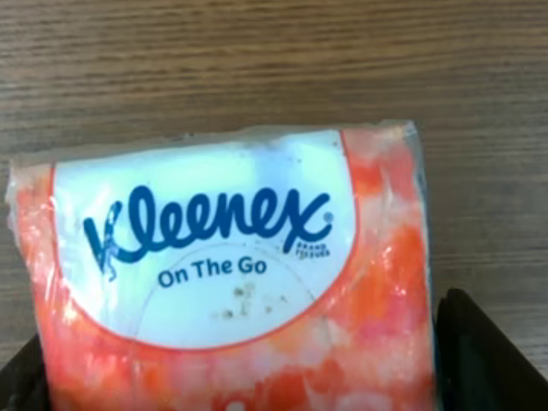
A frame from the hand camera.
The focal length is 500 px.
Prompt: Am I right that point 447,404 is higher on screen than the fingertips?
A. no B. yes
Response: A. no

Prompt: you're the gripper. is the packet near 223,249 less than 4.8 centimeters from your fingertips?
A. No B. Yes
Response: B. Yes

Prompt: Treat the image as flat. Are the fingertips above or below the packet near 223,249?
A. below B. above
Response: A. below

